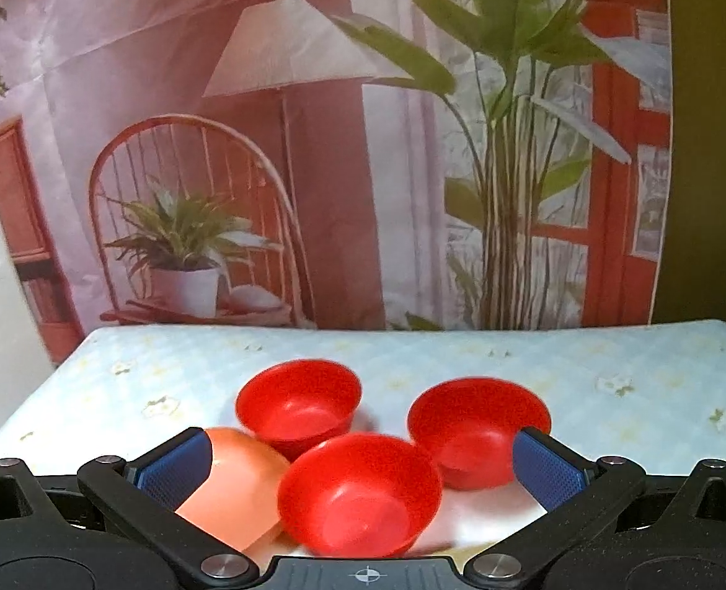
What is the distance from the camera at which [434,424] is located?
1.291ft

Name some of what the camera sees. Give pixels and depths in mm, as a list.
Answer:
- orange plate [235, 490]: 372 mm
- table [663, 378]: 434 mm
- printed backdrop [322, 105]: 563 mm

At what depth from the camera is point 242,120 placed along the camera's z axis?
1.950 ft

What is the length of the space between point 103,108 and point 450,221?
1.889 ft

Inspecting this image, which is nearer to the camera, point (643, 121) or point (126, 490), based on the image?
point (126, 490)

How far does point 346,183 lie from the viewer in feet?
1.991

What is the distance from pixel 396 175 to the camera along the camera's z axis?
0.587 m

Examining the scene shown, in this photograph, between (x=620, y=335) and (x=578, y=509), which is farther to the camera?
(x=620, y=335)

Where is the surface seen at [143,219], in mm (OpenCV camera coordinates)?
(-364, -129, 709)

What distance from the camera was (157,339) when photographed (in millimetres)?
649

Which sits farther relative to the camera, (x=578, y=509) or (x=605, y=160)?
(x=605, y=160)

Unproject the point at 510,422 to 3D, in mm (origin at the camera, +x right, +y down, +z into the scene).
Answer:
(131, 112, 388)

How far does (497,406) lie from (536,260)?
25.8cm

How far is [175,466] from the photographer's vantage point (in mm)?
102

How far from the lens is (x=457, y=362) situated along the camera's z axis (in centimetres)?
52.3

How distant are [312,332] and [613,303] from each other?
415 mm

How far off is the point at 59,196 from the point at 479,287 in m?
0.762

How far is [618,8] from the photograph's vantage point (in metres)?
0.411
